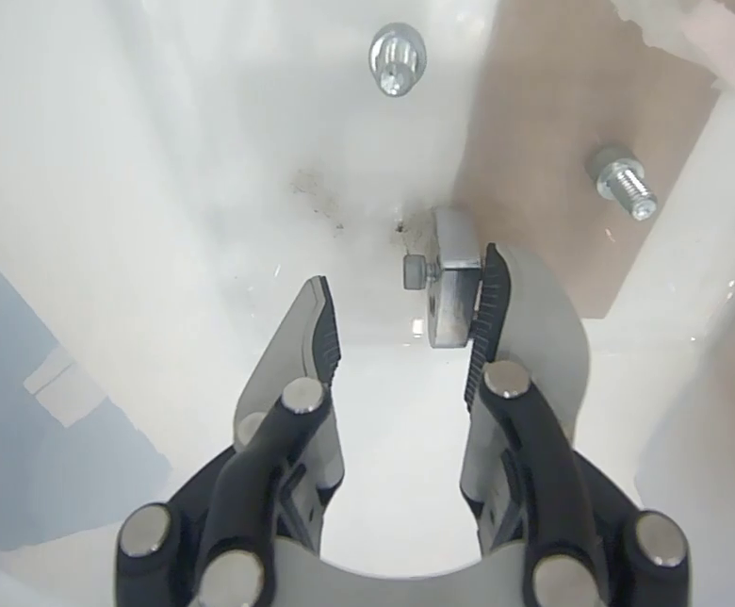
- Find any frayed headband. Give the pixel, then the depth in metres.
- This photo doesn't show any frayed headband.
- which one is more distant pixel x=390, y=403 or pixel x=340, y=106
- Pixel x=390, y=403 is the more distant one.
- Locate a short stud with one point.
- x=446, y=279
